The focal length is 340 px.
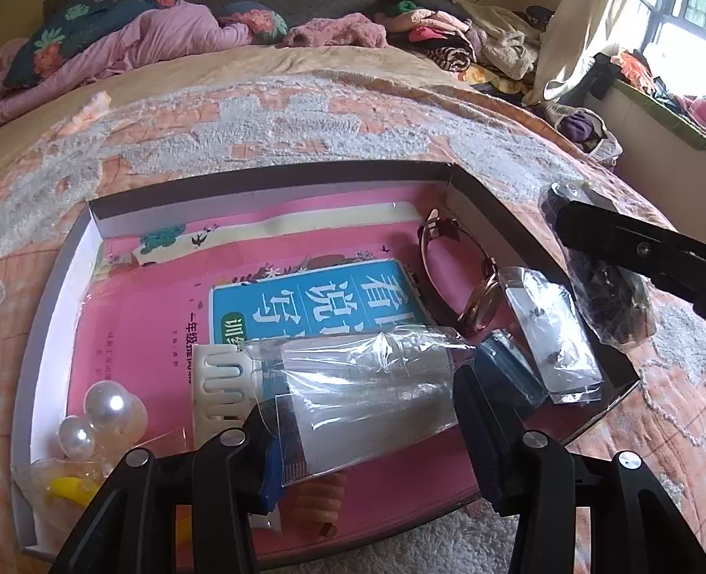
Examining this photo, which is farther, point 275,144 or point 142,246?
point 275,144

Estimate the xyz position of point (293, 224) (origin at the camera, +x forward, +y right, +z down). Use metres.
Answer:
(0.236, -0.043, -0.044)

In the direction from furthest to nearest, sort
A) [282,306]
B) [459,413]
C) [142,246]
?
[142,246]
[282,306]
[459,413]

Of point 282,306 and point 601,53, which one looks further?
point 601,53

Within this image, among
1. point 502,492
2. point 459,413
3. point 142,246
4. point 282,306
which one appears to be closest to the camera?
point 502,492

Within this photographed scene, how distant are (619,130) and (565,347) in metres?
1.81

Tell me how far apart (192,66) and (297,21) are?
3.191 ft

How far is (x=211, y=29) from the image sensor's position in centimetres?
93.3

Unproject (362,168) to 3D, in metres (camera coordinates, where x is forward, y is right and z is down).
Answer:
(0.249, 0.006, -0.092)

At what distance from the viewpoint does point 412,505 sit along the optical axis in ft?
0.39

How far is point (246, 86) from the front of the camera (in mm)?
514

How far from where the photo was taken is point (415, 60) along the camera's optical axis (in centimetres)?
94.0

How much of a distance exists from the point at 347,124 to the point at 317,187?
20.8 cm

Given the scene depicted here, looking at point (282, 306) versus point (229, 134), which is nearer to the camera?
point (282, 306)

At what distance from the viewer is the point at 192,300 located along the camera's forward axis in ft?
0.59

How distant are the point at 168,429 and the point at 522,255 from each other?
233 millimetres

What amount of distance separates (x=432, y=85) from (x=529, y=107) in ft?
3.30

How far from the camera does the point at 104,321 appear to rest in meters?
0.16

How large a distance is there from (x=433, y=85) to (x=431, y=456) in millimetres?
751

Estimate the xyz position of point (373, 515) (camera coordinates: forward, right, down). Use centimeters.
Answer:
(11.5, 0.6, 9.3)

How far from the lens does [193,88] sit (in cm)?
53.1

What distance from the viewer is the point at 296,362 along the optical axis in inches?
3.73

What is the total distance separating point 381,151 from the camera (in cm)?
35.4
